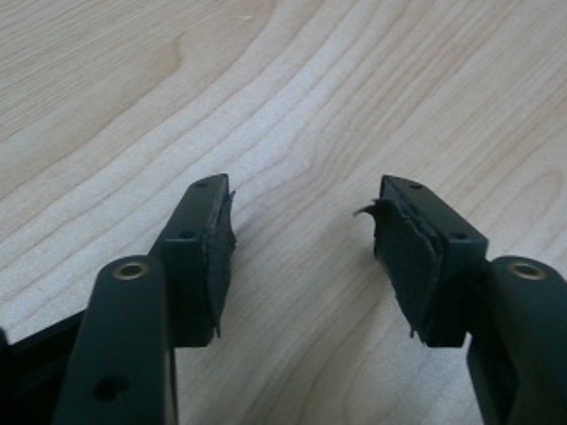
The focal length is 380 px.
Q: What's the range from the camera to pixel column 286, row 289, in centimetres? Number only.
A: 10.5
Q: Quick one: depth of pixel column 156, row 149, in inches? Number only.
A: 4.8
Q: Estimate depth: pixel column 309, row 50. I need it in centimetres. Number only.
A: 14.4
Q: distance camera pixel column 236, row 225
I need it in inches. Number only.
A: 4.4
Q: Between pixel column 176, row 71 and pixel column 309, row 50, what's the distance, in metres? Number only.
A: 0.050
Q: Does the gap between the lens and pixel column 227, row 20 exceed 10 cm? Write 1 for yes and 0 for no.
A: 1
